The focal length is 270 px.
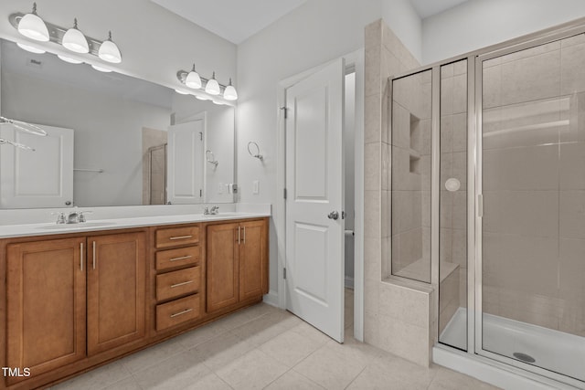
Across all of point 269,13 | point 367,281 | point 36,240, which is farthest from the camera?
point 269,13

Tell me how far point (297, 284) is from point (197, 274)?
0.84m

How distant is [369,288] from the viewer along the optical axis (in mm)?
1893

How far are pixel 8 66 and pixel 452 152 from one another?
9.41 feet

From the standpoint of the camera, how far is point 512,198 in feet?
4.99

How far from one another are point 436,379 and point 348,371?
1.62ft

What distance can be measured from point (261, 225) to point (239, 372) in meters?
1.22

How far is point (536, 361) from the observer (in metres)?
1.46

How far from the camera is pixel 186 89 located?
2.53m

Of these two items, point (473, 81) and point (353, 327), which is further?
point (353, 327)

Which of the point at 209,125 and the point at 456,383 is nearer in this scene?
the point at 456,383

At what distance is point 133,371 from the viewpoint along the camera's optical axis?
1.59 meters

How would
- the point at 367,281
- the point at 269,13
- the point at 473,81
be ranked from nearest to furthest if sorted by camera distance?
the point at 473,81, the point at 367,281, the point at 269,13

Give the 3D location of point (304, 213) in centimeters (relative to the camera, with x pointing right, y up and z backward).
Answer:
(10, -15, -222)

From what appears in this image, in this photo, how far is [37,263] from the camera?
4.45 feet

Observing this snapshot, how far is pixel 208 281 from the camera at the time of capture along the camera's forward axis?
210cm

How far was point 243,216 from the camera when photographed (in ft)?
7.93

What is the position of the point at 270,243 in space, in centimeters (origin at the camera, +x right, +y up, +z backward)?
(-22, -47, -260)

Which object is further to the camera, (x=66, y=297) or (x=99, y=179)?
(x=99, y=179)

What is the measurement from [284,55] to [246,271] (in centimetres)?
202

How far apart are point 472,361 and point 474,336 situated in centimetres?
14

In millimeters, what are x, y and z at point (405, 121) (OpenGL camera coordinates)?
(813, 533, -1915)

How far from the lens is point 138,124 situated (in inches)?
88.3
